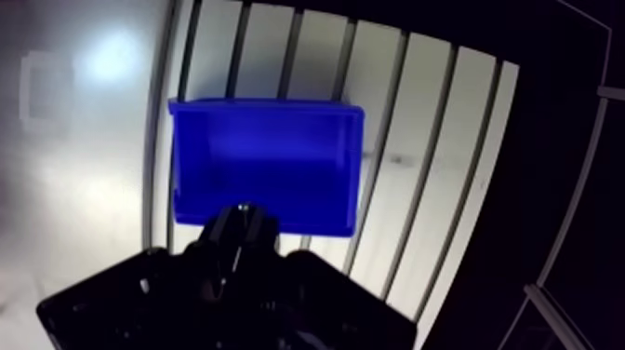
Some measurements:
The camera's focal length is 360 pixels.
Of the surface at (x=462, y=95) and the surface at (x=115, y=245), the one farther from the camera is the surface at (x=115, y=245).
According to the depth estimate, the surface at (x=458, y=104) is thirty-two centimetres from the camera.
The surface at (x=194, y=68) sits thirty-two centimetres from the camera.
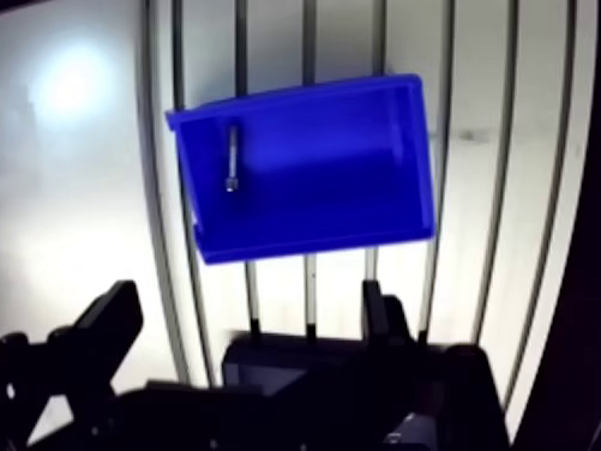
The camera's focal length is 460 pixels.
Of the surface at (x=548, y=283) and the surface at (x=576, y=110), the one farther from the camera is the surface at (x=548, y=283).
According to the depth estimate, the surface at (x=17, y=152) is thirty-five centimetres from the camera.
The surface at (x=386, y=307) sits fifteen centimetres from the camera.
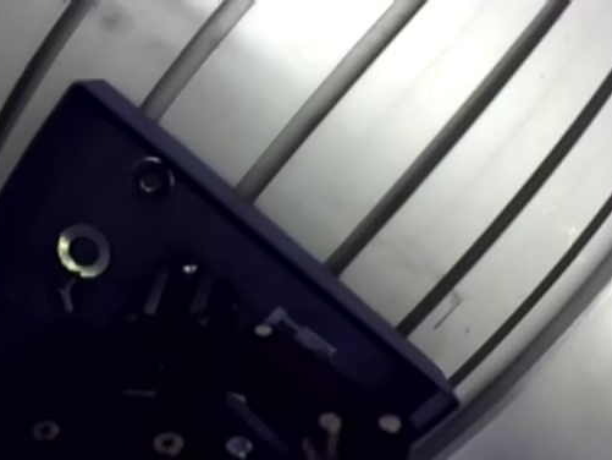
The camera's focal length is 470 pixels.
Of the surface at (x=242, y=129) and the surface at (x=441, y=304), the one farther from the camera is the surface at (x=441, y=304).
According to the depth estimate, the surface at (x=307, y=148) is eighteen centimetres from the camera.
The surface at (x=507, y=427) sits twenty-four centimetres from the camera.
